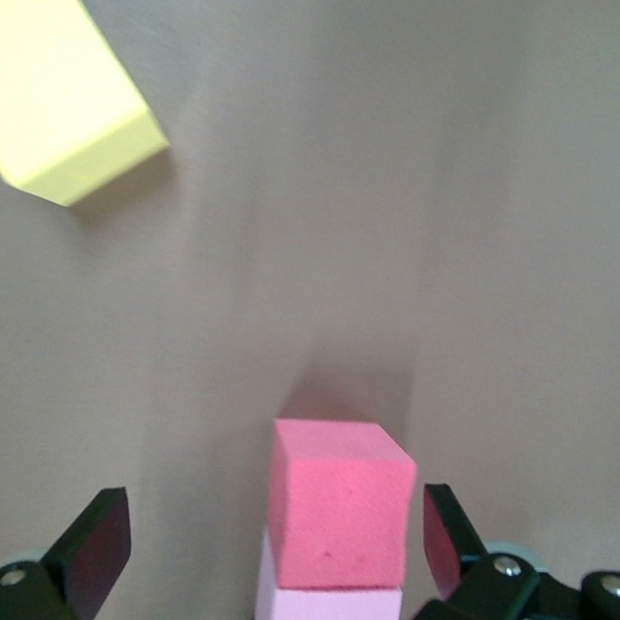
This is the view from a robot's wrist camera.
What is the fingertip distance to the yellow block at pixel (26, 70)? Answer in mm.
My estimate: 177 millimetres.
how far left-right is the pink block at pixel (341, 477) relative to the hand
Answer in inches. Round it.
It comes to 1 inch right.
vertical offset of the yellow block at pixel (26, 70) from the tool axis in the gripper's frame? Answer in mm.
Move the gripper 146 millimetres up.
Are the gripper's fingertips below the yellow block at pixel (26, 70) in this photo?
Yes.
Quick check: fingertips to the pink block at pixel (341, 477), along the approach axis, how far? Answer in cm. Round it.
The pink block at pixel (341, 477): 5 centimetres.
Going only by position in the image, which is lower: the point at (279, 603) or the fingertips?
In the image, the point at (279, 603) appears lower than the fingertips.
